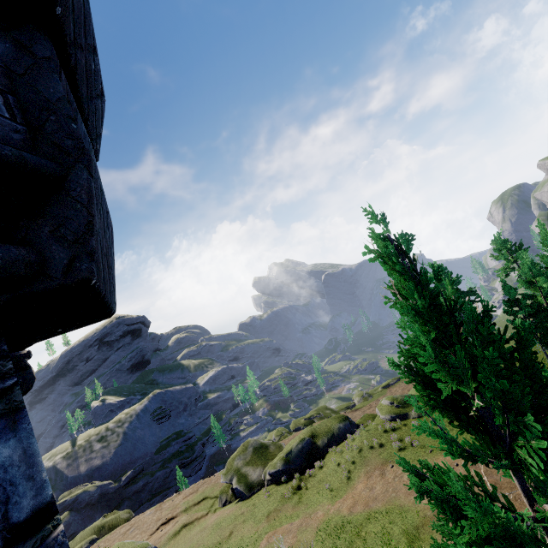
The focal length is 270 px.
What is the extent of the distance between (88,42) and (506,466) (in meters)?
6.53

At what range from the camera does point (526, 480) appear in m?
3.96

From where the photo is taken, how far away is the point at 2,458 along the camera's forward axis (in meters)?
1.08

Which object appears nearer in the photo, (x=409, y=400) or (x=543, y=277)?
(x=409, y=400)

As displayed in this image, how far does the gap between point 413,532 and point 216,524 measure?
2574 centimetres

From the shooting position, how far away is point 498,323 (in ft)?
256

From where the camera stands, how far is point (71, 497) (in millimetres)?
72875

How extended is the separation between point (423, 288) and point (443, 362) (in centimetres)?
109

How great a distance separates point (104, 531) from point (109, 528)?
81 cm

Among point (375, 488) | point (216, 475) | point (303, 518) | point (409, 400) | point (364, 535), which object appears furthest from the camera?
point (216, 475)

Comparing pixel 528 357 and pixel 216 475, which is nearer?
pixel 528 357

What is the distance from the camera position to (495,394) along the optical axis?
135 inches

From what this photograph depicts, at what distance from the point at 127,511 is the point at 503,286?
72.5 m

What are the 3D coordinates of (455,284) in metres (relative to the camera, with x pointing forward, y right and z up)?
(28.39, 18.85, -1.11)

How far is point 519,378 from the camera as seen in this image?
3236mm

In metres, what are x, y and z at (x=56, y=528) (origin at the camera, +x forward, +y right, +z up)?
(1.17, -0.93, -1.09)

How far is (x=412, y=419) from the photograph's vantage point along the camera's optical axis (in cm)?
2784

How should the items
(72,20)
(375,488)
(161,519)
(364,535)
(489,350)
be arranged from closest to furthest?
(72,20)
(489,350)
(364,535)
(375,488)
(161,519)

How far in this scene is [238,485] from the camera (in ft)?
117

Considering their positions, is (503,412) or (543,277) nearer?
(503,412)

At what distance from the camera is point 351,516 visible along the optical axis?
21594mm

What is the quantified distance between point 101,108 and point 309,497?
35332 mm

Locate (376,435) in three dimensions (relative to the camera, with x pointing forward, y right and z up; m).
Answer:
(28.30, 10.57, -16.67)
